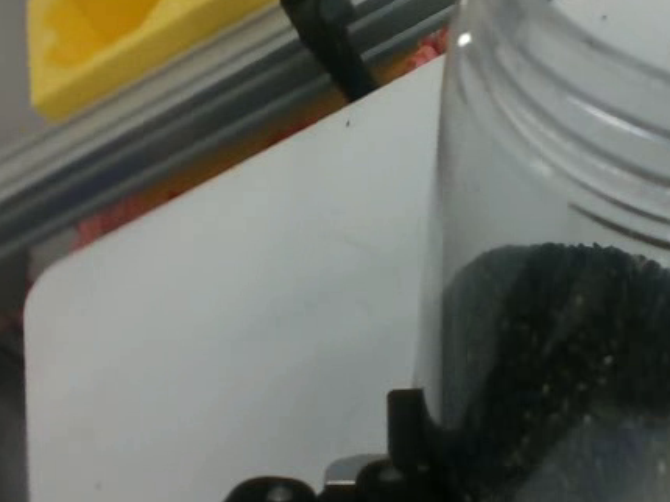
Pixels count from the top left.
The distance from the camera to the spot at pixel 390,259 is 519 millimetres.
From the viewpoint of this photo, the spot at pixel 248,67 is 713 millimetres away.
The spot at pixel 150,195 is farther from the camera than the spot at pixel 81,320 by 183 millimetres.
